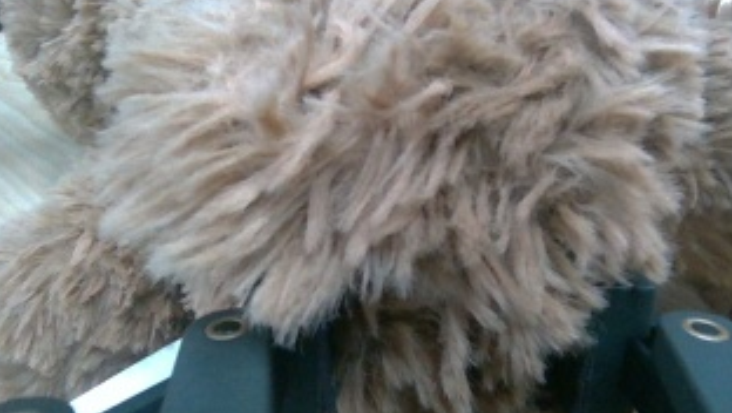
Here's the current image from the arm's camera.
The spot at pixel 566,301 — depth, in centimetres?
7.1
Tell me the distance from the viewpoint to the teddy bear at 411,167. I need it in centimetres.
6.9
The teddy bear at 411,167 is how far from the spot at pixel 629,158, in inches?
1.2
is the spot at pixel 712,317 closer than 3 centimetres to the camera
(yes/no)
no
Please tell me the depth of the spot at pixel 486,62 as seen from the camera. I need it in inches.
2.8
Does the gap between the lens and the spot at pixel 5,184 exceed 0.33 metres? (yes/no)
no
